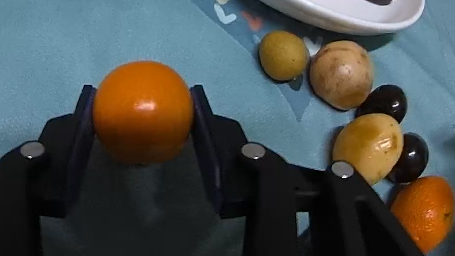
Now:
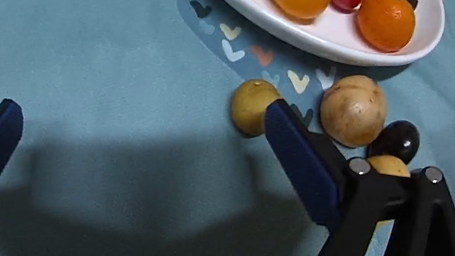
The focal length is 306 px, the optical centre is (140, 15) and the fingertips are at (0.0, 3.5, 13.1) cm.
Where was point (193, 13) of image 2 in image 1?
out of view
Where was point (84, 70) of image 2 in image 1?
[80, 28]
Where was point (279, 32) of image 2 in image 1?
out of view
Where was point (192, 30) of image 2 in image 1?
out of view
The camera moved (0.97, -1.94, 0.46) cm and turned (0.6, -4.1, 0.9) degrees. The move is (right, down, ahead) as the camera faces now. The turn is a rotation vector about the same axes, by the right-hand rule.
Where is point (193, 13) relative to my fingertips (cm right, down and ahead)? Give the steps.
Match in image 1: out of view, so can't triangulate
Estimated depth ≈ 18.5 cm
Right of the camera = (x - centre x) · depth / focal length = (193 - 140) · 18.5 / 306 = 3.2 cm
Down from the camera = (y - centre y) · depth / focal length = (13 - 15) · 18.5 / 306 = -0.1 cm
From the fingertips = (right, down, depth) - fingertips = (3.2, -0.1, 18.5) - (0.0, 3.5, 13.1) = (3.2, -3.6, 5.4) cm
Would the fingertips close on that exact spot? no
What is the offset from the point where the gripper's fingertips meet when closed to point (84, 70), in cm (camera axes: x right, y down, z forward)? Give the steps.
Match in image 1: (80, 28)
Lens distortion: small
Without the rotation = (80, 28) rotated by (-0.6, 4.1, -0.9) degrees = (103, 32)
Disparity in y = 32 - 70 = -38 px
Pixels from centre = 32 - 15 = 17 px
Depth = (focal length · move down - pixels from centre · move ahead) / disparity = (306 · (-1.94) - 17 · 0.46) / (-38) = (-593.64 - 7.82) / (-38) = -601.46 / (-38) = 15.8 cm
Right of the camera = (x - centre x) · depth / focal length = (84 - 140) · 15.8 / 306 = -2.9 cm
Down from the camera = (y - centre y) · depth / focal length = (70 - 15) · 15.8 / 306 = 2.8 cm
From the fingertips = (right, down, depth) - fingertips = (-2.9, 2.8, 15.8) - (0.0, 3.5, 13.1) = (-2.9, -0.7, 2.7) cm
Would the fingertips close on that exact spot? no
